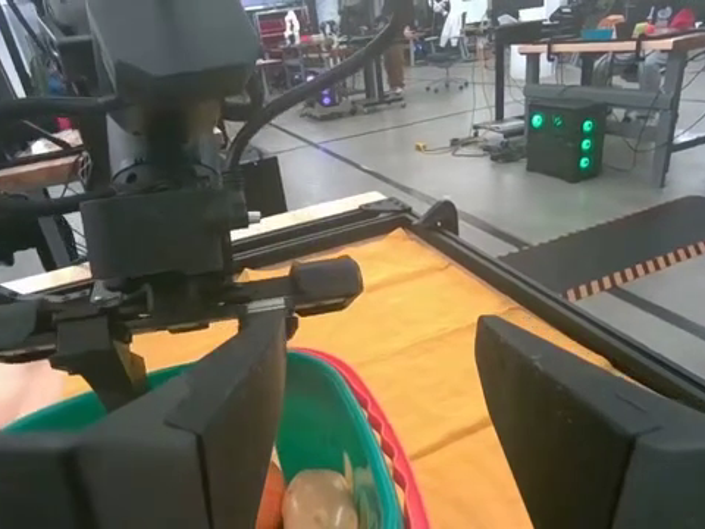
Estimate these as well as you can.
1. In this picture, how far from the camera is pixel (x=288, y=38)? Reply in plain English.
That's 476 centimeters.
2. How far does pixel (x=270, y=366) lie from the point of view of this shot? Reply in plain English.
It's 9 centimeters away.
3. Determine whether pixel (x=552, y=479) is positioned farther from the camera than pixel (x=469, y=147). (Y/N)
N
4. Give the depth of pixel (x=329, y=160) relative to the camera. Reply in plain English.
Looks like 394 centimeters.
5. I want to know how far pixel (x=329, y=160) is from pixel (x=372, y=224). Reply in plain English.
The distance is about 337 centimeters.
